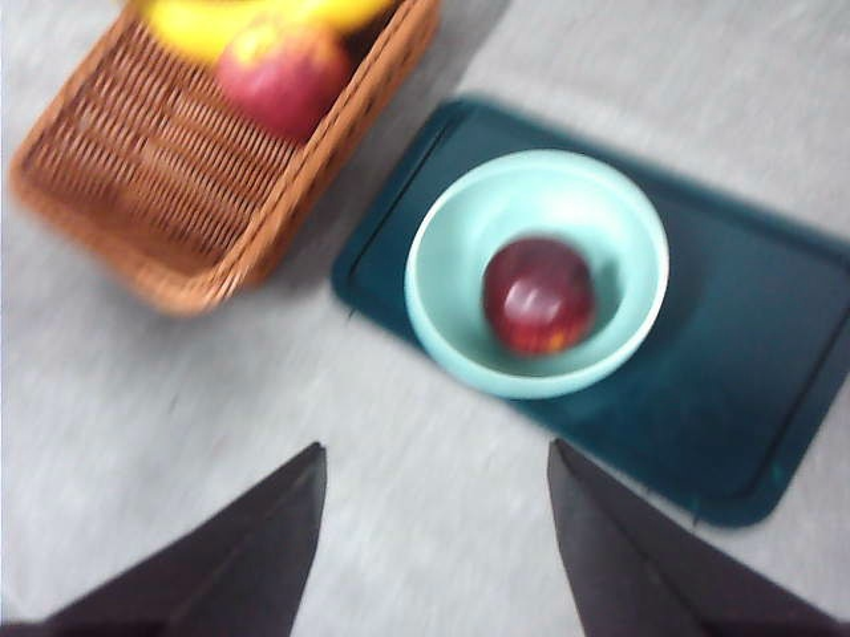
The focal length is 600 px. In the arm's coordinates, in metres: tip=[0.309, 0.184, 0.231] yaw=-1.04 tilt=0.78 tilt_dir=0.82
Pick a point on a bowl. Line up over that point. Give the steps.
Bowl: at (452, 266)
Spot straight below the gripper: (542, 514)
Offset right in the image ≈ -0.037 m
Offset up in the image ≈ 0.125 m
Image right, in the arm's axes = (cos(yaw), sin(yaw)) = (cos(-1.04), sin(-1.04)) = (0.506, -0.862)
Image up, in the arm's axes = (-sin(yaw), cos(yaw)) = (0.862, 0.506)
Move = offset right * image right + offset up * image up = -0.037 * (0.506, -0.862) + 0.125 * (0.862, 0.506) = (0.089, 0.095) m
New position = tip + move = (0.309, 0.184) + (0.089, 0.095) = (0.398, 0.279) m
Length of the move = sqrt(0.089^2 + 0.095^2) = 0.130 m
Lined up already (within 0.02 m)? 0.130 >= 0.02, so no
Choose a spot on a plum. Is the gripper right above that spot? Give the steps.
Plum: at (535, 296)
Spot straight below the gripper: (542, 514)
Offset right in the image ≈ 0.009 m
Offset up in the image ≈ 0.094 m
Image right, in the arm's axes = (cos(yaw), sin(yaw)) = (cos(-1.04), sin(-1.04)) = (0.506, -0.862)
Image up, in the arm's axes = (-sin(yaw), cos(yaw)) = (0.862, 0.506)
Move = offset right * image right + offset up * image up = 0.009 * (0.506, -0.862) + 0.094 * (0.862, 0.506) = (0.086, 0.040) m
New position = tip + move = (0.309, 0.184) + (0.086, 0.040) = (0.395, 0.224) m
Length of the move = sqrt(0.086^2 + 0.040^2) = 0.095 m
Lined up (within 0.02 m)? 0.095 >= 0.02, so no
